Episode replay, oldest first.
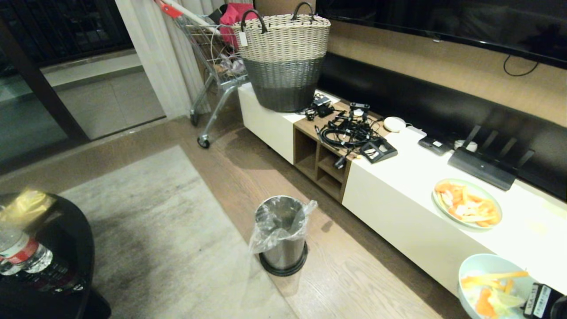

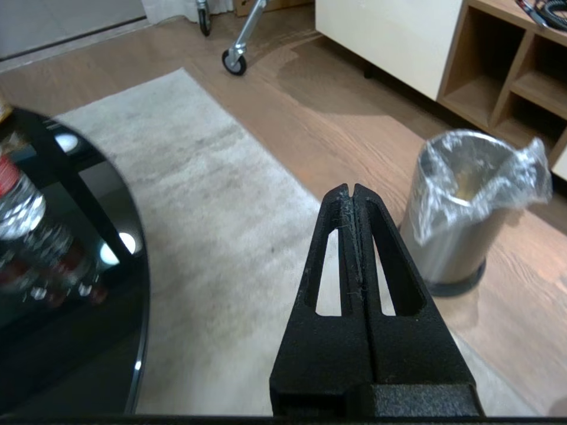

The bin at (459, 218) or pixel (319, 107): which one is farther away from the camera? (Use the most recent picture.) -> Pixel (319, 107).
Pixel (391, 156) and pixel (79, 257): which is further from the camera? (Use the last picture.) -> Pixel (391, 156).
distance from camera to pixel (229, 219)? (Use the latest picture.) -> About 103.3 centimeters.
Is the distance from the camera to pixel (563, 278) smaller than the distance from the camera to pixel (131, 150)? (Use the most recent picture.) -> Yes.
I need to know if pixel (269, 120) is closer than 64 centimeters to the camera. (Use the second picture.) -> No.
